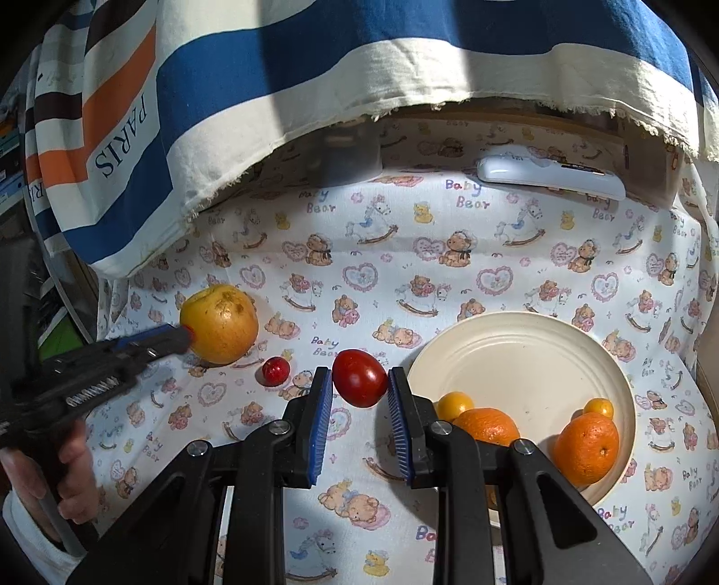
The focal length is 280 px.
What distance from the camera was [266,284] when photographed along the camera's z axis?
0.311m

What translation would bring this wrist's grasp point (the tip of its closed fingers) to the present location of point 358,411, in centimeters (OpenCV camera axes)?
(-0.2, 5.0, 8.1)

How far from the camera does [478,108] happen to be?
25.8 centimetres

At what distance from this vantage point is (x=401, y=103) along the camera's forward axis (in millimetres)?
129

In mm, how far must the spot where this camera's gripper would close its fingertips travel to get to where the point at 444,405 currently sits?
80

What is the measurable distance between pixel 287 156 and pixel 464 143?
23.0cm

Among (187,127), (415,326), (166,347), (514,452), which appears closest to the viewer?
(514,452)

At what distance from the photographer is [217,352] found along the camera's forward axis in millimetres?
248

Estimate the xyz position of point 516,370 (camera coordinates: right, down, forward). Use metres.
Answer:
(0.134, 0.057, 0.204)

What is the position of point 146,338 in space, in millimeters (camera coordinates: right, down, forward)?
(-144, 24, 145)

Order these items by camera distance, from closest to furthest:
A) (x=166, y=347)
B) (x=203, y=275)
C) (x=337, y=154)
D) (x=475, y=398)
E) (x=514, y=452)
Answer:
(x=514, y=452), (x=166, y=347), (x=475, y=398), (x=337, y=154), (x=203, y=275)

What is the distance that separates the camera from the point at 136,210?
0.224m

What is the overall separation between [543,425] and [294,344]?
250 millimetres

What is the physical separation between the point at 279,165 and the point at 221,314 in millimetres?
217

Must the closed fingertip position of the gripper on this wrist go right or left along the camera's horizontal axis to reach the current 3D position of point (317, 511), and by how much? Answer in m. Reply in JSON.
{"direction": "left", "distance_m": 0.029}

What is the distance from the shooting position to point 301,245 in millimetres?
266

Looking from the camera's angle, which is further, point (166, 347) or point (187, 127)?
point (166, 347)

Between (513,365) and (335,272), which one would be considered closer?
(513,365)

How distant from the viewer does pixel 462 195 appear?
20.0cm

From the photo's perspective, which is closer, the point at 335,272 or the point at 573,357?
the point at 573,357

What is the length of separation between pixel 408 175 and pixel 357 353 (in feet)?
0.571

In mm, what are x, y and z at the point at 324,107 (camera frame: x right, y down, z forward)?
(-25, -143, 164)

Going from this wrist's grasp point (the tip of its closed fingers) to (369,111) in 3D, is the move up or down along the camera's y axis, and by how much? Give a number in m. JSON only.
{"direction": "up", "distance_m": 0.153}

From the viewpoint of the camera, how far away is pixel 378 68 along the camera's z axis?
0.117m

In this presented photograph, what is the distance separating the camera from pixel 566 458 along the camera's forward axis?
0.111m

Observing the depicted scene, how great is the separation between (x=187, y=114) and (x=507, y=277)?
0.937 ft

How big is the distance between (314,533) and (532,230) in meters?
0.283
